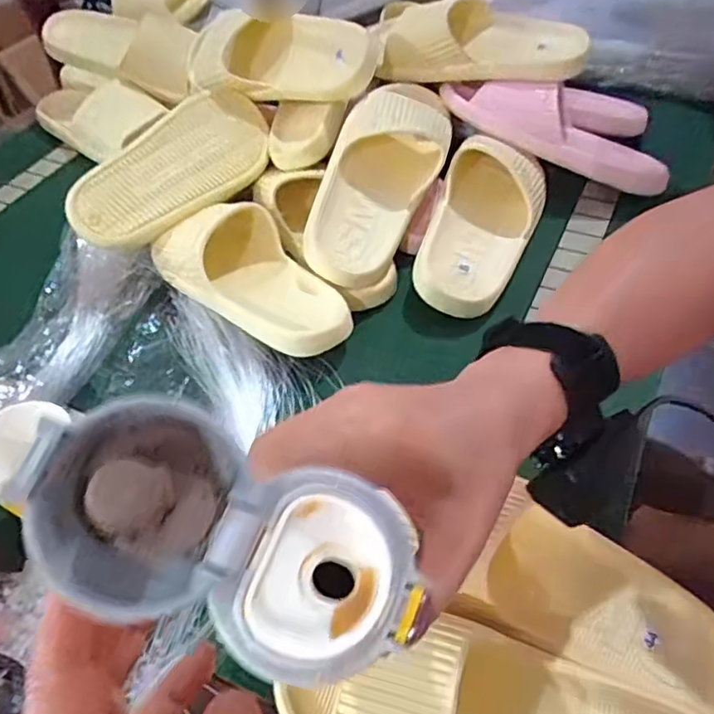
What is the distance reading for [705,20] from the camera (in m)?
0.695

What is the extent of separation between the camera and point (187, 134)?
0.633 m

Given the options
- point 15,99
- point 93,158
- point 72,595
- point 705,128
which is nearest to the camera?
point 72,595

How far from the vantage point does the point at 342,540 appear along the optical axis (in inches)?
7.35

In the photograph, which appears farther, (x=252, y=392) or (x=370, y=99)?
(x=370, y=99)

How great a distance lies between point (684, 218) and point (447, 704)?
0.964 feet

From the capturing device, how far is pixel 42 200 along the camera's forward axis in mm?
739

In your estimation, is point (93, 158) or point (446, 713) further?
point (93, 158)

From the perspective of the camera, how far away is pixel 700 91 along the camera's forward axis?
2.558 ft

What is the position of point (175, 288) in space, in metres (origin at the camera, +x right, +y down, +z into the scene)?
(-0.172, -0.065, 0.584)

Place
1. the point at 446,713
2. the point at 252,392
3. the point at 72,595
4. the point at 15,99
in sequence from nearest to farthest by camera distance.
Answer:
the point at 72,595, the point at 446,713, the point at 252,392, the point at 15,99

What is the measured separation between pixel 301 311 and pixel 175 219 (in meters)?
0.166

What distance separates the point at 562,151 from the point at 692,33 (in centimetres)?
27.0

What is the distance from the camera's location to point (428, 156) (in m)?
0.633

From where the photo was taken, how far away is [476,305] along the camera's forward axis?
1.797 ft

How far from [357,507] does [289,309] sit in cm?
38.4

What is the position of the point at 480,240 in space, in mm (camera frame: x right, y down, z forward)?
(122, -115, 599)

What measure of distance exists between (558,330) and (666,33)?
65.2cm

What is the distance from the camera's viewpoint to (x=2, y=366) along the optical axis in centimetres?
53.6

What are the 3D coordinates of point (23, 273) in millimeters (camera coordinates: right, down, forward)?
(-365, -92, 680)

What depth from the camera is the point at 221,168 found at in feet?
2.129

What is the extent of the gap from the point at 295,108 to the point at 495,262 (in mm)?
293

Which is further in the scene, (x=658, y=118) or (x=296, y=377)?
(x=658, y=118)
